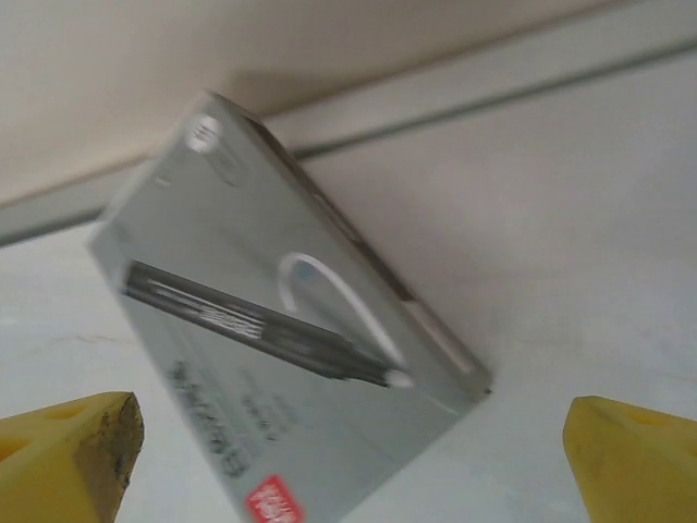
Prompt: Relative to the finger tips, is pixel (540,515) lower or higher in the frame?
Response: lower

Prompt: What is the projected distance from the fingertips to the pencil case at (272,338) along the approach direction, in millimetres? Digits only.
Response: 45

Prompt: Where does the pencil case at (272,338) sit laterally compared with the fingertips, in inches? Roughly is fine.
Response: 1 to the left

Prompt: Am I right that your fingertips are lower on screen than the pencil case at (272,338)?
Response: yes

